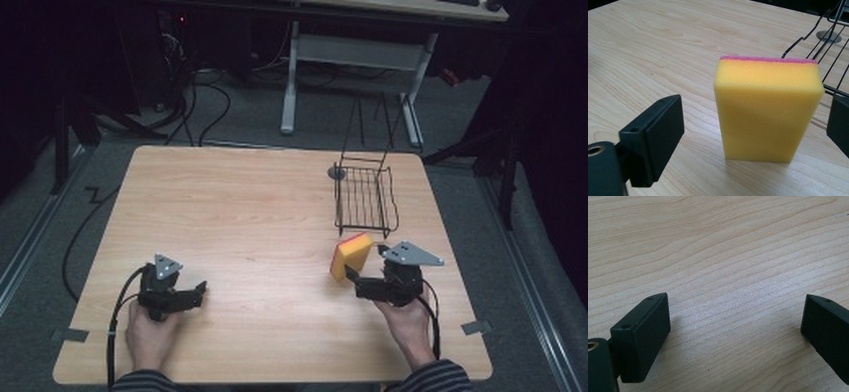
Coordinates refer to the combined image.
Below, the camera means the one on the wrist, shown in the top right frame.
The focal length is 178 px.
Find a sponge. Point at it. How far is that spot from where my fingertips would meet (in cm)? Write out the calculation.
Where the fingertips would meet: at (755, 108), depth ~ 11.2 cm
Sponge: at (766, 108), depth ~ 12.3 cm
Forward = object depth - fingertip depth = 12.3 - 11.2 = 1.1 cm
Right of the fingertips ~ 0.9 cm
Down from the fingertips ~ 0.1 cm
Straight-line distance = sqrt(forward**2 + right**2 + down**2) = sqrt(1.1**2 + 0.9**2 + 0.1**2) = 1.4 cm
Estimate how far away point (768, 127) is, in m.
0.140
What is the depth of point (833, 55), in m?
0.320
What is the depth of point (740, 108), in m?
0.125
